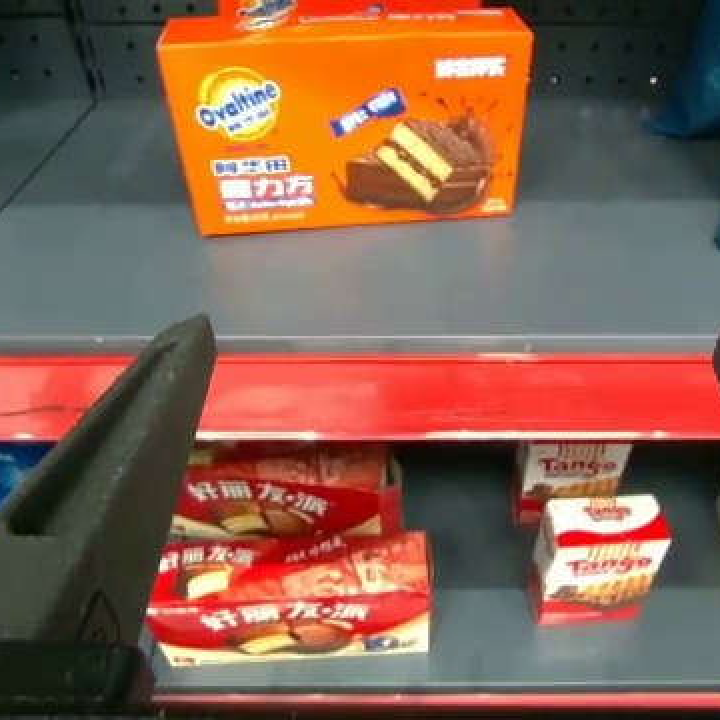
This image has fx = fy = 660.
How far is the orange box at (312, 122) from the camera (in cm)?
34.1
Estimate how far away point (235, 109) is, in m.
0.321
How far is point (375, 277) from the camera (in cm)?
34.6
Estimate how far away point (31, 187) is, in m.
0.404
